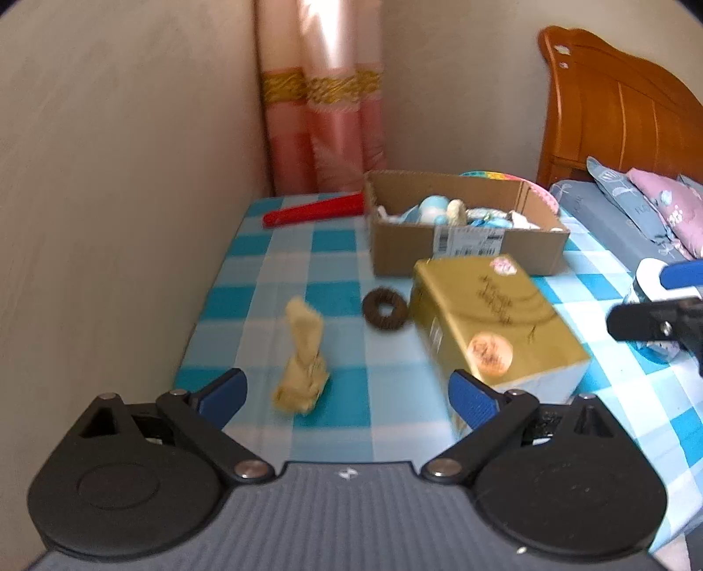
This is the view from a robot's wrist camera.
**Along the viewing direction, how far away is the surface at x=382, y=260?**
Looks like 32.8 centimetres.

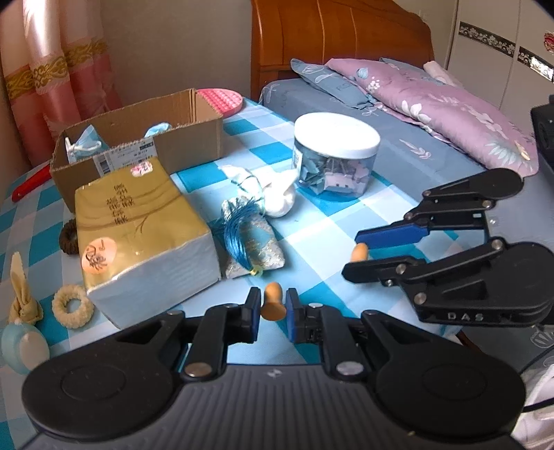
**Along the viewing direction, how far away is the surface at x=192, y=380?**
Looks like 5.4 centimetres.

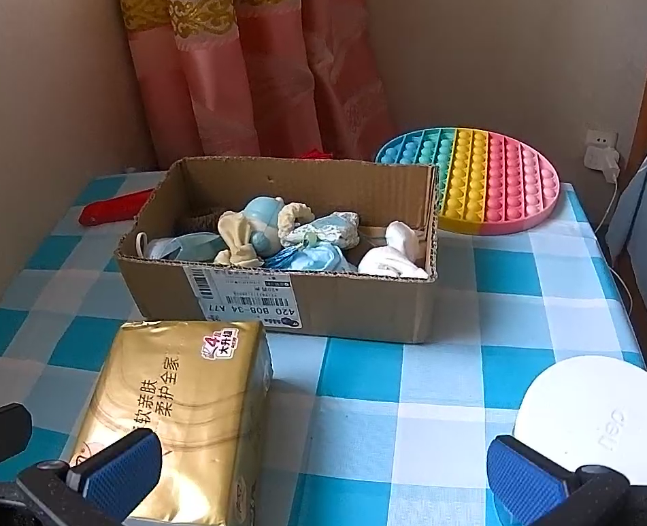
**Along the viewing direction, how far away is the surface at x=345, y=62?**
Looks like 94.2 centimetres.

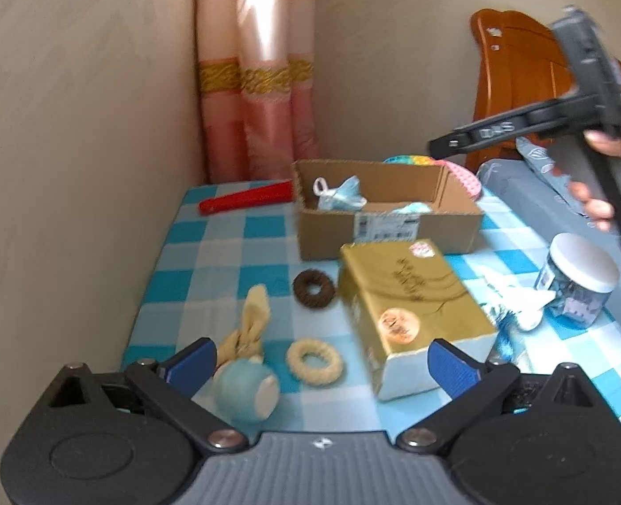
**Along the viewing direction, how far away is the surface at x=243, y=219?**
Looks like 46.1 centimetres.

